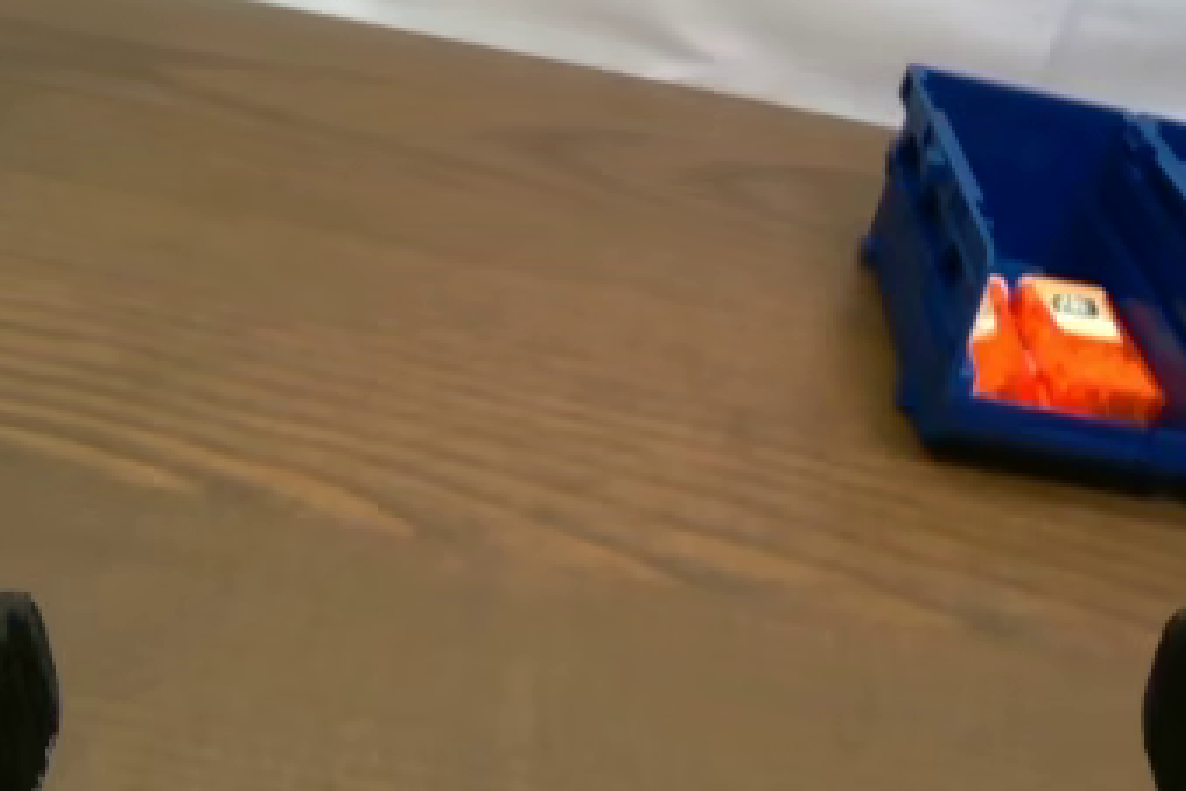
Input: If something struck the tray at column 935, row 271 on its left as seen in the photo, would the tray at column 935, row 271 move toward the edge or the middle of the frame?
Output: The edge.
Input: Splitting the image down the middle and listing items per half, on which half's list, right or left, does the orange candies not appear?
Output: Left.
